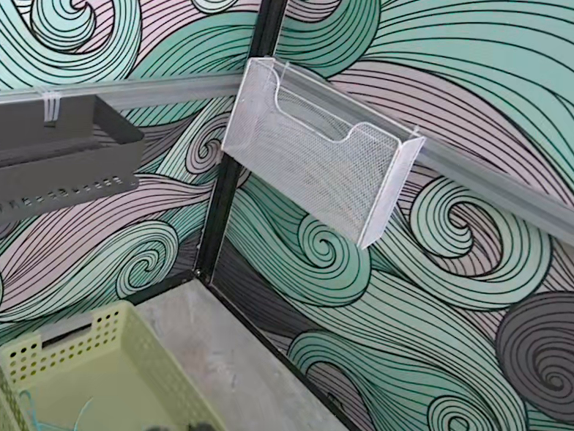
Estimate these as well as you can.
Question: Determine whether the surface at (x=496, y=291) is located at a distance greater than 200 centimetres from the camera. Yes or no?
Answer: No

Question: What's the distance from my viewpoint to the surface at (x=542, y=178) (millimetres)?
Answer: 655 millimetres

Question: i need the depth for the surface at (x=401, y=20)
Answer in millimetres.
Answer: 697 millimetres

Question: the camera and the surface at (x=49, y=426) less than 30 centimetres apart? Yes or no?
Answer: No

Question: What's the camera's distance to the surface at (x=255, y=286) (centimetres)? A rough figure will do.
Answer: 98 centimetres

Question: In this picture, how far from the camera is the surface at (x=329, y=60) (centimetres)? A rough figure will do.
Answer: 77 centimetres

